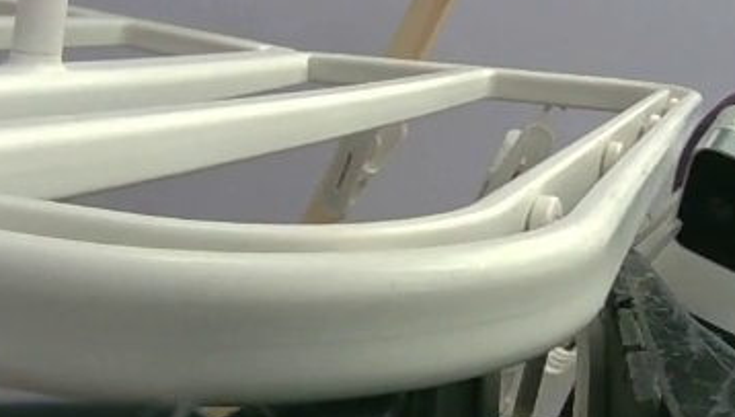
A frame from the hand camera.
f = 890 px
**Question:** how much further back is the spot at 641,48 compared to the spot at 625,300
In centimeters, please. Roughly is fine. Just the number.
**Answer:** 63

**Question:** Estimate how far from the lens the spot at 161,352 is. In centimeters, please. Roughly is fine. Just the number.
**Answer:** 8

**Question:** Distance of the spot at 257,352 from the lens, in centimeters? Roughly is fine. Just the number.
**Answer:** 8

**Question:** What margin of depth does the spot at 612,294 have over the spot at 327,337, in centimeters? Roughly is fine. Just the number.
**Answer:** 3

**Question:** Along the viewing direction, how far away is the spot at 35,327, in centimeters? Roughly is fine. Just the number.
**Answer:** 8

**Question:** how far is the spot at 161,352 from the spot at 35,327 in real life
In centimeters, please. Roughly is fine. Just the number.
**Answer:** 1

